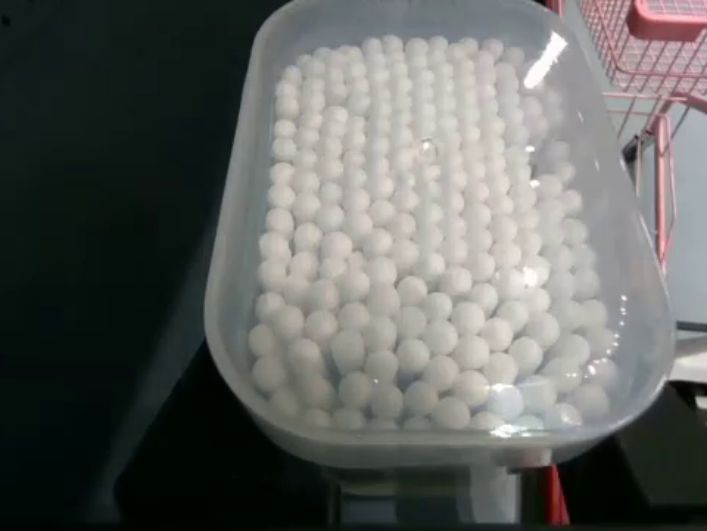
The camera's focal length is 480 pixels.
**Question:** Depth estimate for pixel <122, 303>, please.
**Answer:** 8.0 inches

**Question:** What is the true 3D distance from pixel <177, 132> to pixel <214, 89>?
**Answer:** 1.3 inches

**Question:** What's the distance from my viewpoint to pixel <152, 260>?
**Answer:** 8.3 inches

